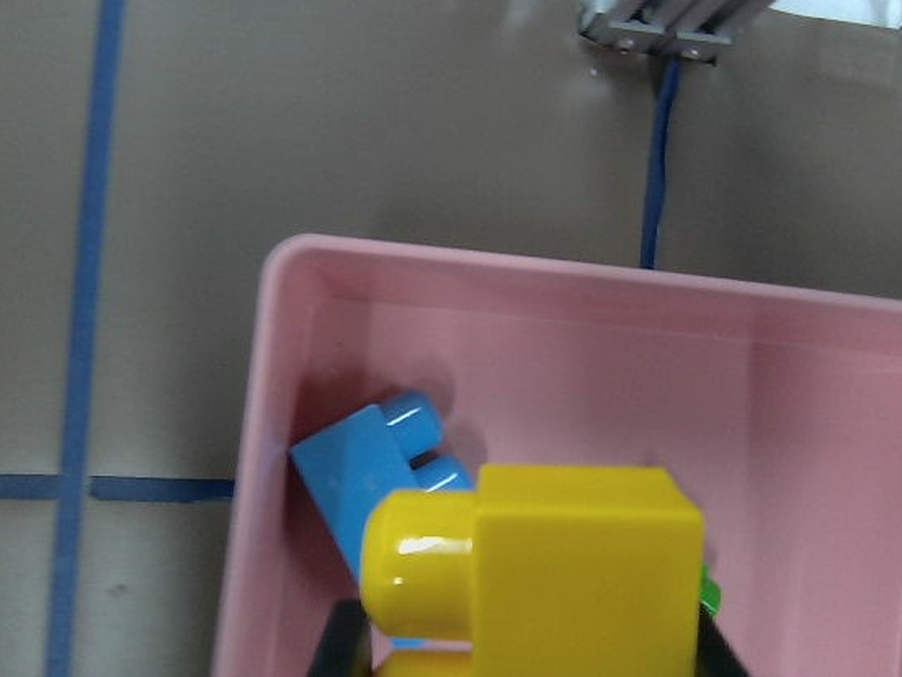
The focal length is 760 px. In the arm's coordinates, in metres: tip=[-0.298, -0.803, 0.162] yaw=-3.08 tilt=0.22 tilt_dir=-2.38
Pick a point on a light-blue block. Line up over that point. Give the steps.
Light-blue block: pixel (358, 460)
Spot straight below the gripper: (525, 629)
Gap right in the picture ≈ -0.032 m
Gap up in the picture ≈ 0.022 m
Picture right, in the arm's axes = (cos(yaw), sin(yaw)) = (cos(-3.08), sin(-3.08)) = (-0.998, -0.062)
Picture up, in the arm's axes = (-sin(yaw), cos(yaw)) = (0.062, -0.998)
Move = gap right × picture right + gap up × picture up = -0.032 × (-0.998, -0.062) + 0.022 × (0.062, -0.998) = (0.033, -0.020) m
Goal = tip + move = (-0.298, -0.803) + (0.033, -0.020) = (-0.265, -0.823) m
Distance to move = √(0.033² + (-0.020)²) = 0.039 m
Lined up before moving (within 0.02 m)? 0.039 ≥ 0.02, so no
